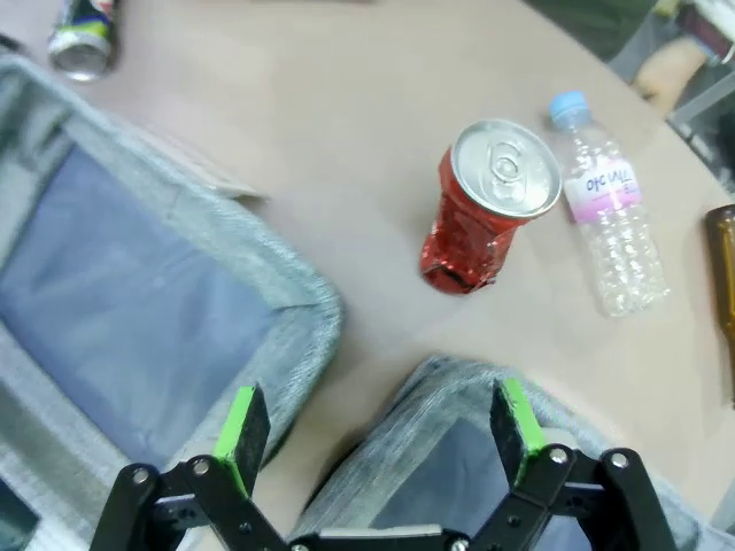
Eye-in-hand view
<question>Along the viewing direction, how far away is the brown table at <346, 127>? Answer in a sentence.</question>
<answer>The picture puts the brown table at <346, 127> at a depth of 28.9 cm.</answer>
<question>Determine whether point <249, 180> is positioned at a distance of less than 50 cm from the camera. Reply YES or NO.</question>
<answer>YES</answer>
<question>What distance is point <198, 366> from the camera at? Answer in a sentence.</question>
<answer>The camera's distance to point <198, 366> comes out to 26.2 cm.</answer>
